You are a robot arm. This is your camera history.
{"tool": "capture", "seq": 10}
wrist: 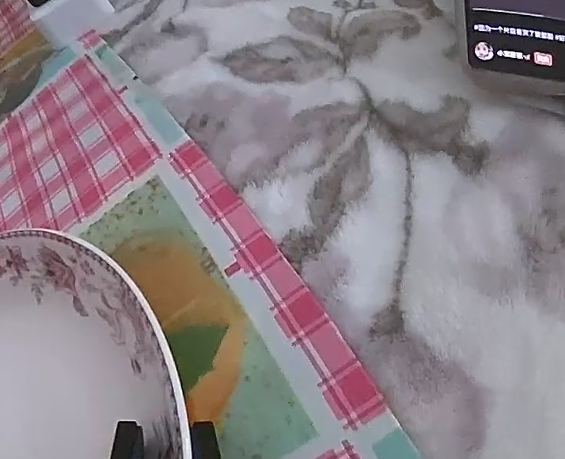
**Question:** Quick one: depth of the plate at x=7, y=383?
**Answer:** 15 centimetres.

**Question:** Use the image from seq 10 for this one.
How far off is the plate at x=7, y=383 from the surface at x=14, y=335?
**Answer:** 2 centimetres.

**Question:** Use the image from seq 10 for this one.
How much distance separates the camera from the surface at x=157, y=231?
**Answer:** 17 centimetres.

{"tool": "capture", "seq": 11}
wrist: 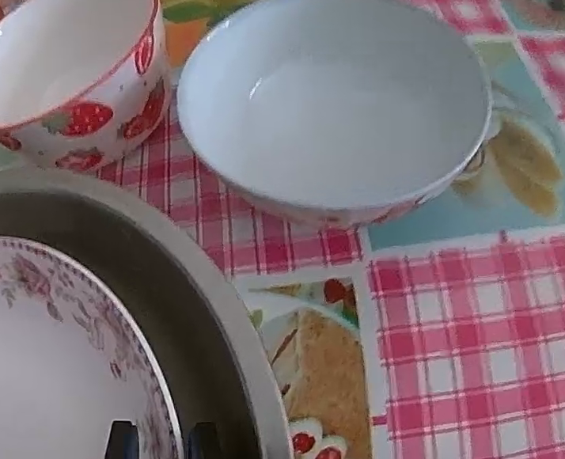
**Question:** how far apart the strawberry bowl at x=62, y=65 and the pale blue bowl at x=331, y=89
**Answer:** 15 centimetres.

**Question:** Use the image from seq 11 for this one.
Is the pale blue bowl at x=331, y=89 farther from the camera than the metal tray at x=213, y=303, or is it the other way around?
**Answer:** The pale blue bowl.

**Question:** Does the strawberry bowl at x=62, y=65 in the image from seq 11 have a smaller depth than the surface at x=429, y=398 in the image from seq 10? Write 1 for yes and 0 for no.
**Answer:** 0

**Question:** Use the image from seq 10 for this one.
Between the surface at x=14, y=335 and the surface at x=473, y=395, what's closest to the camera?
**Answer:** The surface at x=473, y=395.

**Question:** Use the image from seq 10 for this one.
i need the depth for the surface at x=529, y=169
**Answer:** 13 centimetres.

